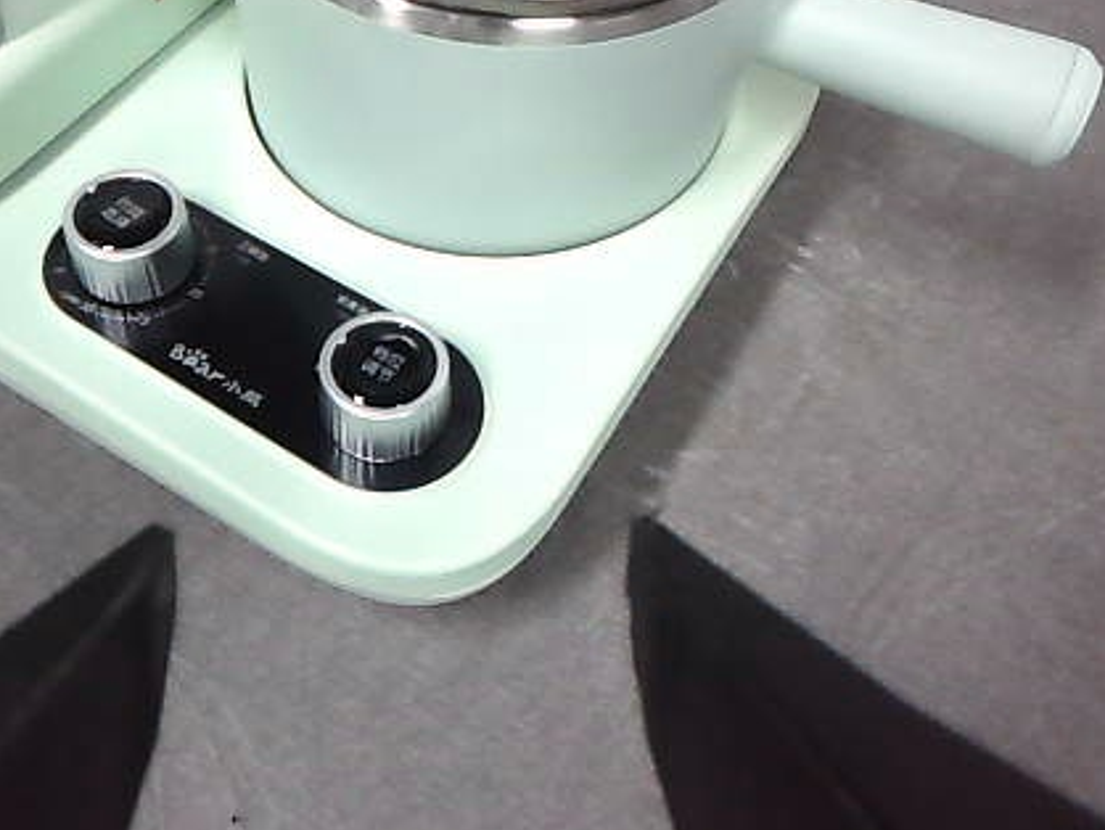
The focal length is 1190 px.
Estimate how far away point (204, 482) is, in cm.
30.4
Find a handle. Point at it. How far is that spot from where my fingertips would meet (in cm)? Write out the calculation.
Where the fingertips would meet: at (406, 562), depth ≈ 12.3 cm
Handle: at (1005, 88), depth ≈ 29.9 cm
Ahead = object depth − fingertip depth = 29.9 − 12.3 = 17.6 cm
Right of the fingertips ≈ 15.1 cm
Down from the fingertips ≈ -7.6 cm
Distance = √(ahead² + right² + down²) = √(17.6² + 15.1² + (-7.6)²) = 24.4 cm
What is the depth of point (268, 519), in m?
0.295
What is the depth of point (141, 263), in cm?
31.6
